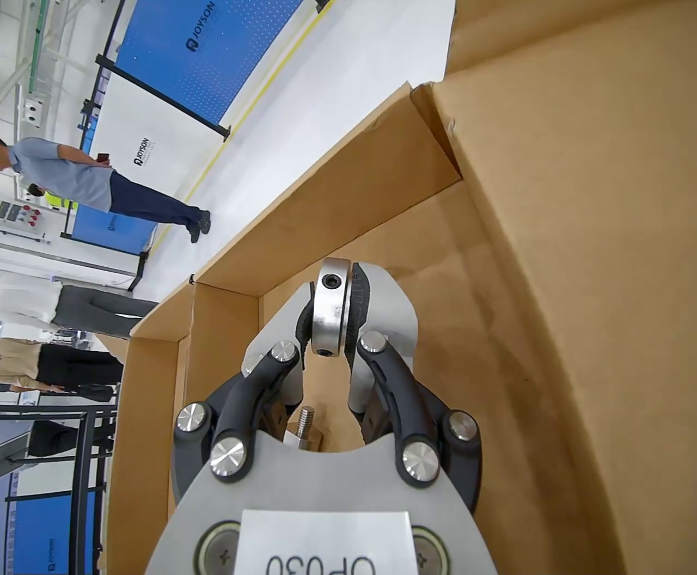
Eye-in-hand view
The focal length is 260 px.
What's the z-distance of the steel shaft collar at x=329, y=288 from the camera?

Its depth is about 4.3 in.

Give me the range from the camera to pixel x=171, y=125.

It's about 105.1 in away.

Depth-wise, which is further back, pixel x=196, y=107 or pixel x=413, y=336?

Pixel x=196, y=107 is the more distant one.

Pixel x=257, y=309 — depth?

The camera is 10.0 in from pixel x=257, y=309.

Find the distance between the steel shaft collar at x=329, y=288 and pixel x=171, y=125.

The distance is about 138.5 in.

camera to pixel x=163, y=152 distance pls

Pixel x=163, y=152 sits about 114.9 in away.

